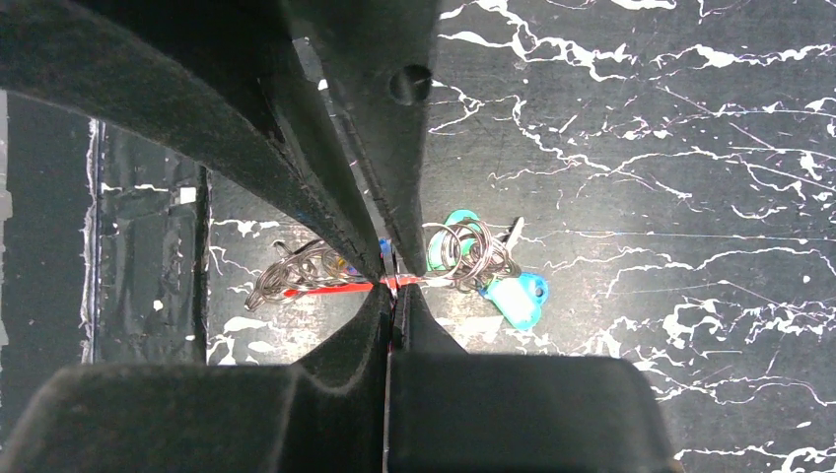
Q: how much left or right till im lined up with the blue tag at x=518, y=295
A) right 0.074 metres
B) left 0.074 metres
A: A
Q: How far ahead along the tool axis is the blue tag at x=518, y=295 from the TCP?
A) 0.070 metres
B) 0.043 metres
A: A
